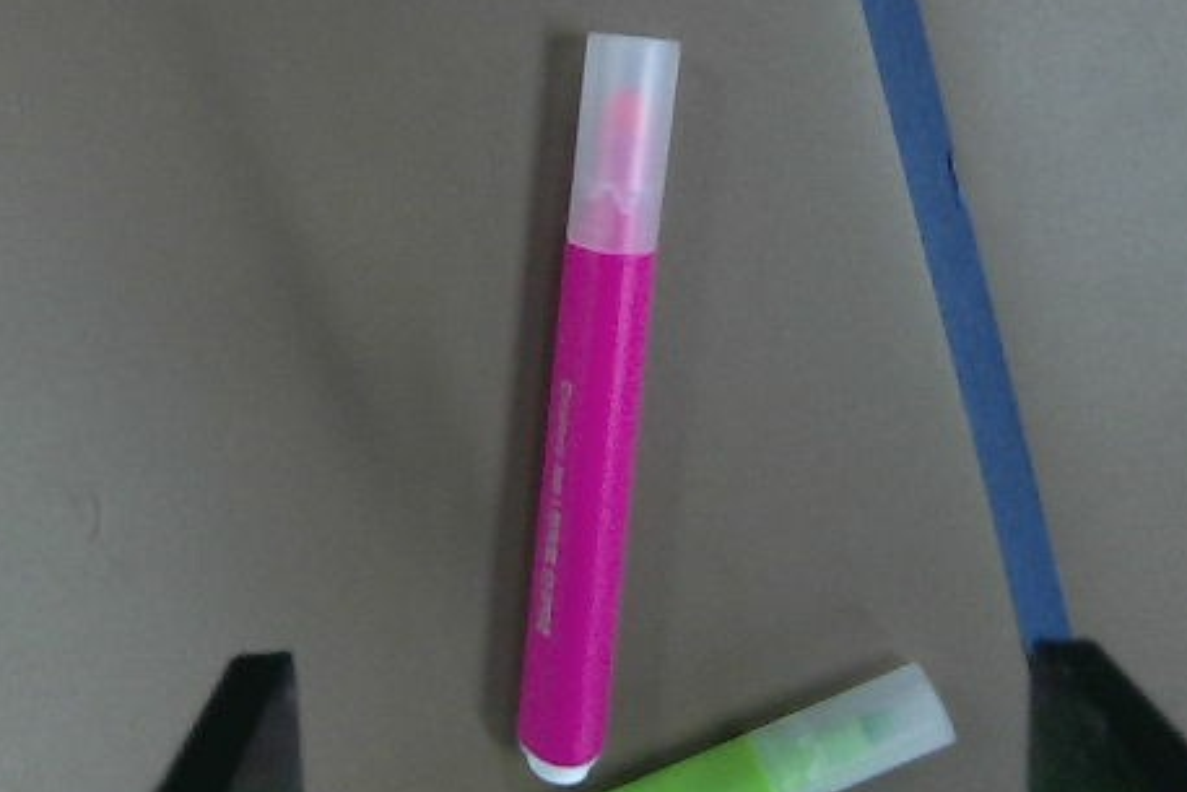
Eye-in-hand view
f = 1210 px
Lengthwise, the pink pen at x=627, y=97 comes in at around 0.131 meters.
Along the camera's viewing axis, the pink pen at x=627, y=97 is 0.194 meters out.
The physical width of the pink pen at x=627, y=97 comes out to 0.015 meters.
